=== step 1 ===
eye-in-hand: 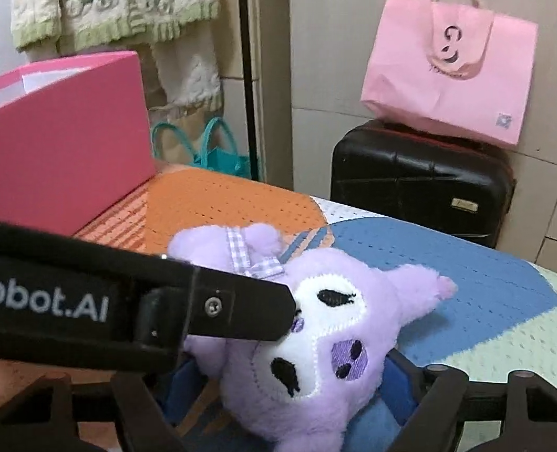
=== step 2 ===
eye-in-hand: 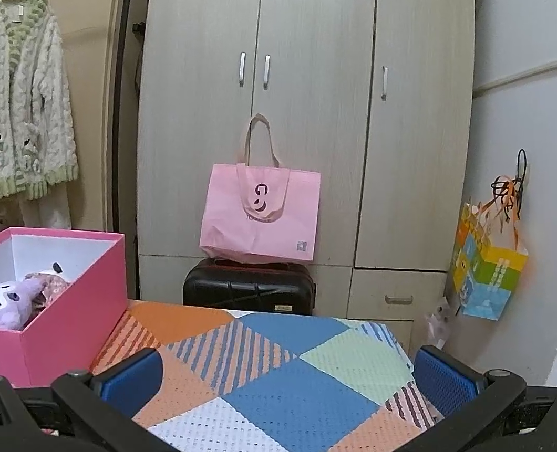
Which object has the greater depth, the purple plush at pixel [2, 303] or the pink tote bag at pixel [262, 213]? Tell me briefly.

Looks like the pink tote bag.

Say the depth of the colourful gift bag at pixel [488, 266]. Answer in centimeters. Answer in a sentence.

The colourful gift bag at pixel [488, 266] sits about 80.7 centimetres away.

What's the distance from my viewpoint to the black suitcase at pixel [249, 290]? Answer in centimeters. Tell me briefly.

102.6 centimetres or so.

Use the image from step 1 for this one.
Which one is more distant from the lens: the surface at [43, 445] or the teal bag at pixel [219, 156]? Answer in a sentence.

The teal bag at pixel [219, 156] is farther.

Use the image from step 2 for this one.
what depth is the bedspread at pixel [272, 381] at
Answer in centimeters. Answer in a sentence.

That's 40.2 centimetres.

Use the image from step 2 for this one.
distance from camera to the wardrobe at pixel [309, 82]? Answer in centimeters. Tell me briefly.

About 112.4 centimetres.

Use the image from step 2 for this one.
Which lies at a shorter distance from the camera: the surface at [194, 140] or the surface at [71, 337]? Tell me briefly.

Closer: the surface at [71, 337]

